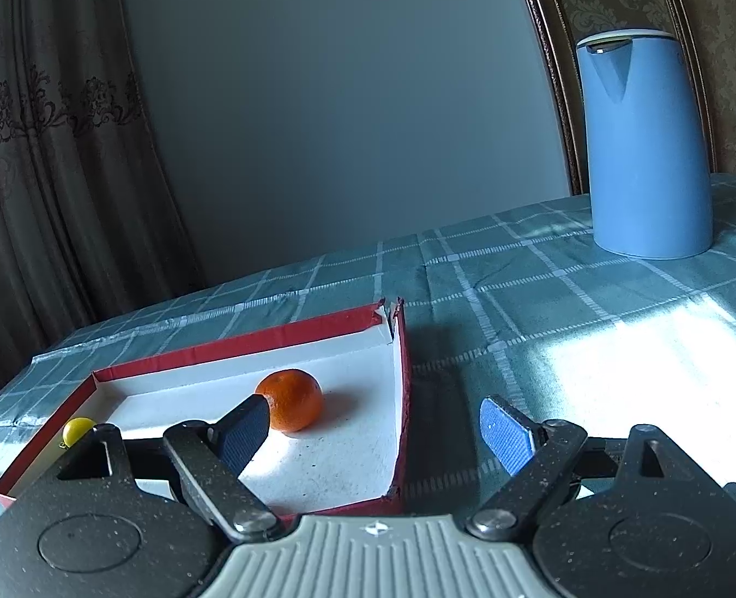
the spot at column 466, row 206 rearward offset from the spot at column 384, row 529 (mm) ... 991
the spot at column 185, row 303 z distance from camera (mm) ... 610
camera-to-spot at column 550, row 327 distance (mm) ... 275
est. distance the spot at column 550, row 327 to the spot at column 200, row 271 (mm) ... 1342
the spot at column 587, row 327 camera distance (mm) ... 261
